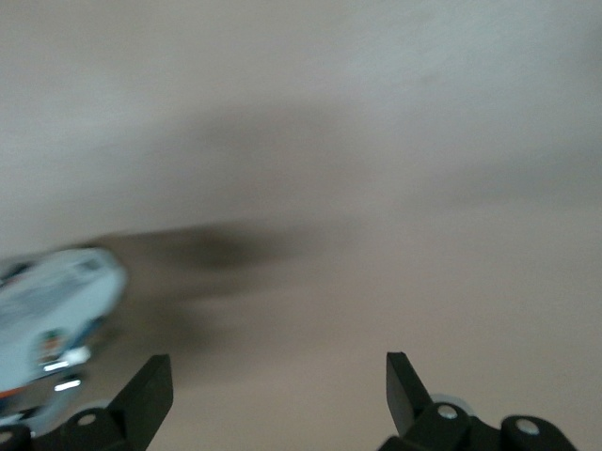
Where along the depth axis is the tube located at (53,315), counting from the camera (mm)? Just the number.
272
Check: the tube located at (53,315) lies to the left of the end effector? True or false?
True
